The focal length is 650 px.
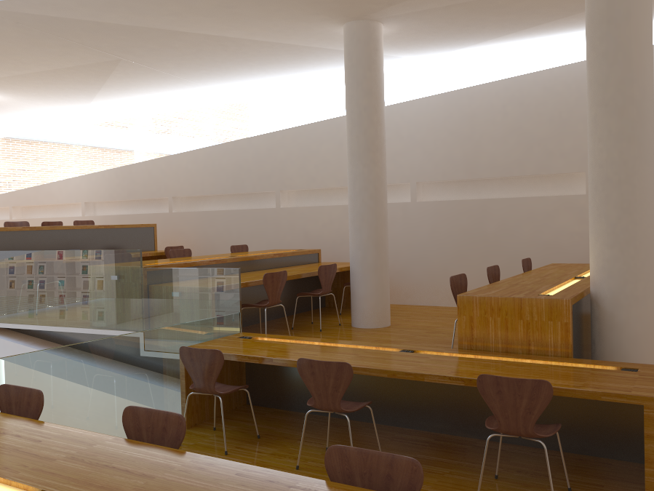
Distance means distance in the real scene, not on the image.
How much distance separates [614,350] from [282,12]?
449 centimetres

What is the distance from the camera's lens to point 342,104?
9209 mm

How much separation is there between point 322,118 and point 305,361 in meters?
6.03

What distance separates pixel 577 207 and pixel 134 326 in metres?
5.11

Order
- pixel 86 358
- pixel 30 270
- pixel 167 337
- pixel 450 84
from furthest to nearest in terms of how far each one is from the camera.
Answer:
pixel 450 84
pixel 30 270
pixel 167 337
pixel 86 358

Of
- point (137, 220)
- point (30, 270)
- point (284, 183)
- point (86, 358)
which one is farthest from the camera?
point (137, 220)

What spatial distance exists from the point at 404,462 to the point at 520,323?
7.60ft

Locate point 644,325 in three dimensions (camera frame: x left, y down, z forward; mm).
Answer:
(-2150, 541, 4367)

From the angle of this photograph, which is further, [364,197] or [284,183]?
[284,183]

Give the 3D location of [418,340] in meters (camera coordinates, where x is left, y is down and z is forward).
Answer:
(-0.87, 0.90, 6.10)

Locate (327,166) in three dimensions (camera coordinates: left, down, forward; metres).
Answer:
(-0.01, -1.13, 9.24)

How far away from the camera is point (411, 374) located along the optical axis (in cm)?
388

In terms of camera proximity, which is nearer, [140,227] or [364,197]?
[364,197]

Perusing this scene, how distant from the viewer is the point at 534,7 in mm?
6385

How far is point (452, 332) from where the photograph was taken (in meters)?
6.52

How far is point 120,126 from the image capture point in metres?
11.5

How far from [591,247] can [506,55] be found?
4.19 metres

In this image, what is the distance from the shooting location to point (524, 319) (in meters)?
4.30

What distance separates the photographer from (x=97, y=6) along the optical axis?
6.62 meters

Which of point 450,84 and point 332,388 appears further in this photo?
point 450,84

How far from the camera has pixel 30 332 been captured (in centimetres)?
700

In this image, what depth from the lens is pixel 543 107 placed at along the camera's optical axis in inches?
303

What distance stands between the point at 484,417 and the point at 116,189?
8.83 m
